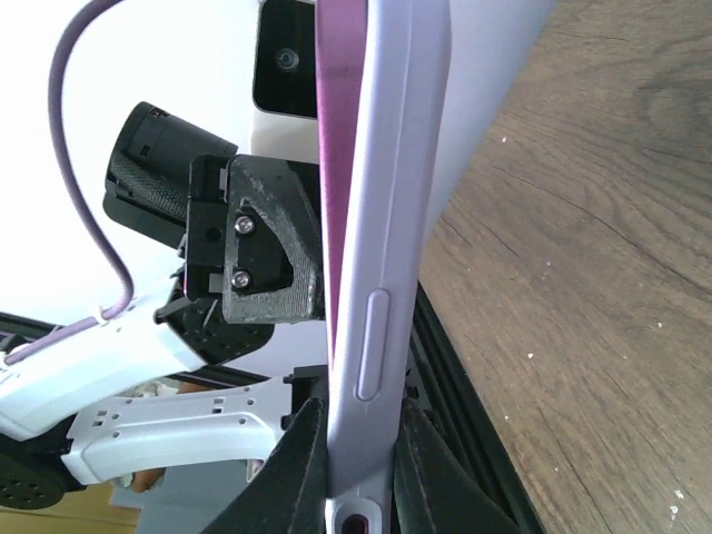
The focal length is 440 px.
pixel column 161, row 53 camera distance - 20.0 in
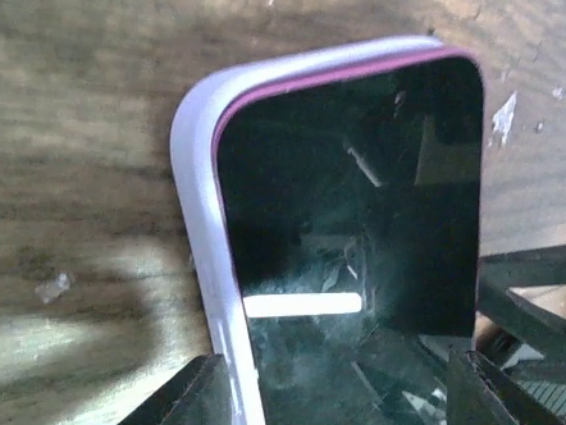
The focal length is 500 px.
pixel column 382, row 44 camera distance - 4.6 in
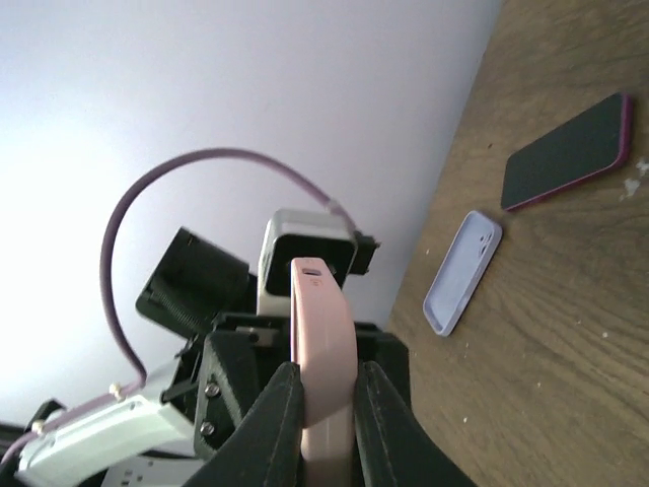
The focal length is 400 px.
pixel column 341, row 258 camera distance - 7.9 in
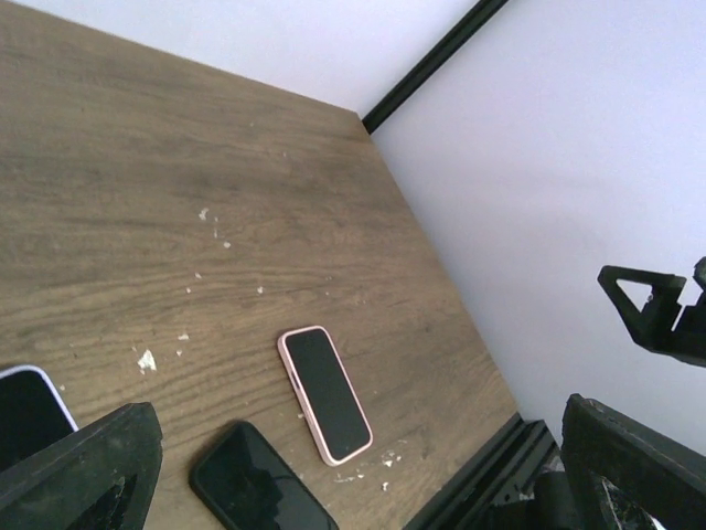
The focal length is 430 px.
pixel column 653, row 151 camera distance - 27.0 in
